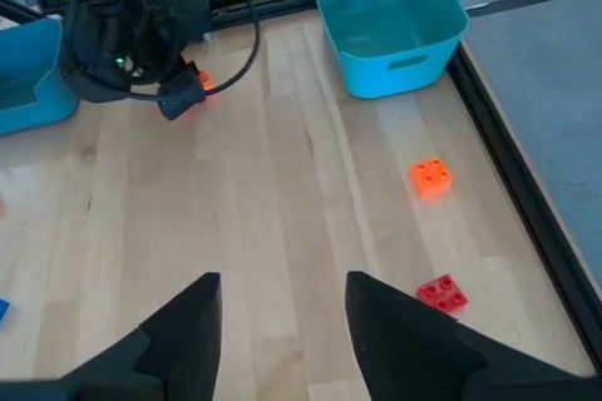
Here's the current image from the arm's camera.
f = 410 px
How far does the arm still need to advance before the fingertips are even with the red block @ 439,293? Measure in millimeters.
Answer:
239 mm.
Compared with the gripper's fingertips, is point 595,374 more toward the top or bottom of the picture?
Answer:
Point 595,374 is closer to the bottom edge than the gripper's fingertips.
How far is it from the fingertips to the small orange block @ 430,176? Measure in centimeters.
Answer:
My estimate: 38.4 cm.
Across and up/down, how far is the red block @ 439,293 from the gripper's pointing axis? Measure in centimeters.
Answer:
The sideways and vertical offset from the gripper's axis to the red block @ 439,293 is 16.7 cm to the right and 14.0 cm down.
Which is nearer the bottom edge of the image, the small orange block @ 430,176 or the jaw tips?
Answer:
The jaw tips are closer to the bottom edge than the small orange block @ 430,176.
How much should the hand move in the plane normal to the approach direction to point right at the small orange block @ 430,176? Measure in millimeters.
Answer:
Shift 184 mm to the right and 51 mm down.
